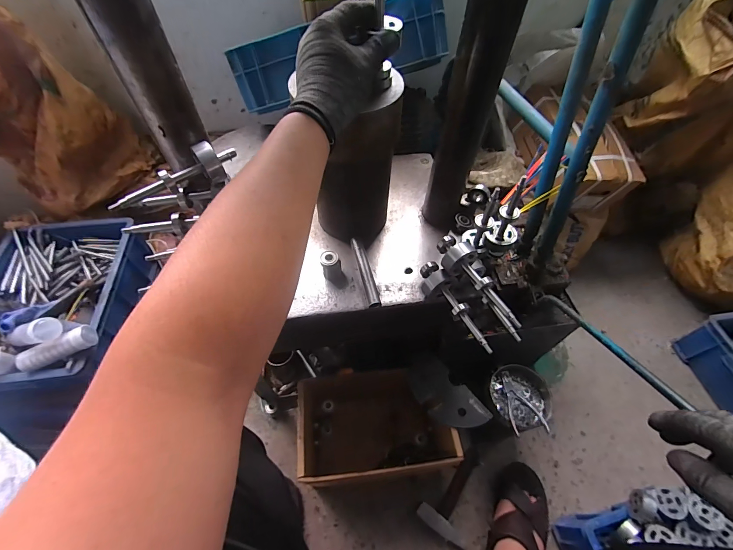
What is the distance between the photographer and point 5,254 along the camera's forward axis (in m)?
0.805

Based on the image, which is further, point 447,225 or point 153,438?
point 447,225

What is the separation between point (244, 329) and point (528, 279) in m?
0.614

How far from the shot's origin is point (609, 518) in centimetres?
63.8

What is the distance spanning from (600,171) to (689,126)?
278 millimetres

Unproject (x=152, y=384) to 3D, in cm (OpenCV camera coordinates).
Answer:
(-11.0, 5.6, 17.0)

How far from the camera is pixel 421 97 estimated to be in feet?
2.883

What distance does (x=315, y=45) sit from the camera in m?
0.331

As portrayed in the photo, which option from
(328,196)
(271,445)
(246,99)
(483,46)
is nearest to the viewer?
(483,46)

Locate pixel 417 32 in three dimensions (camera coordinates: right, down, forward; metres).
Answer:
(0.099, -0.470, 0.643)

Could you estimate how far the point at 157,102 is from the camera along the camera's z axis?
0.386 meters

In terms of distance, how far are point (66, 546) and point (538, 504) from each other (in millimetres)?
899

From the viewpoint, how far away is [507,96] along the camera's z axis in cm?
68.4

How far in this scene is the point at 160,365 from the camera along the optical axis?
0.574 feet

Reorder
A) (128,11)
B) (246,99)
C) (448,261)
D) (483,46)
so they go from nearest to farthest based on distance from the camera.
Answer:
(128,11) → (483,46) → (448,261) → (246,99)

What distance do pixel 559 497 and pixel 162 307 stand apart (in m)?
0.973

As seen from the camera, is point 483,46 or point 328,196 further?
point 328,196

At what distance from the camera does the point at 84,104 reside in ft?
2.685

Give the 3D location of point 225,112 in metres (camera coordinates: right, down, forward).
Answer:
(-0.437, -0.503, 1.026)

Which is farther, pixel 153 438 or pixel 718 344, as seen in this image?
pixel 718 344

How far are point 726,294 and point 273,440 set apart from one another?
132.6cm

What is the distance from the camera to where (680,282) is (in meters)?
1.099

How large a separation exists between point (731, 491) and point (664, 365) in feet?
3.121
